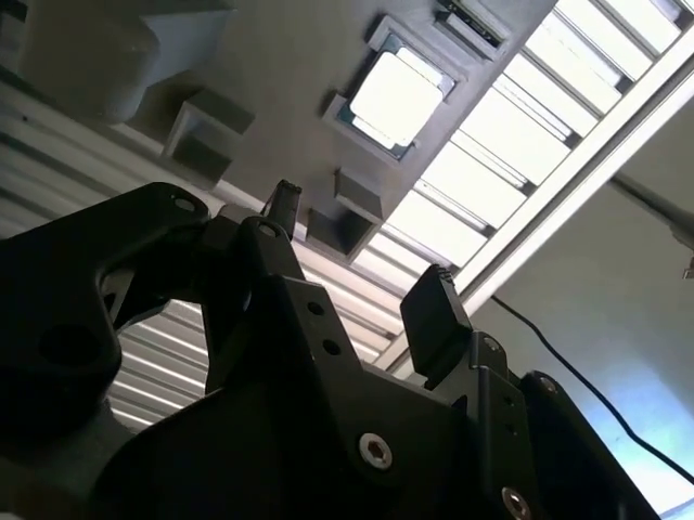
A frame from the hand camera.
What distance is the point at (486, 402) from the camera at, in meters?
approximately 0.09 m
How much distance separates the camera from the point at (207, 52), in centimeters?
approximately 22 cm
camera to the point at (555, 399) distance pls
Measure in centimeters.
approximately 11 cm
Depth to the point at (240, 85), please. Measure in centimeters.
approximately 25 cm
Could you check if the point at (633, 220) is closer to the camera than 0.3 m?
no
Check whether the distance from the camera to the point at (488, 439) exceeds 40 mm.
yes
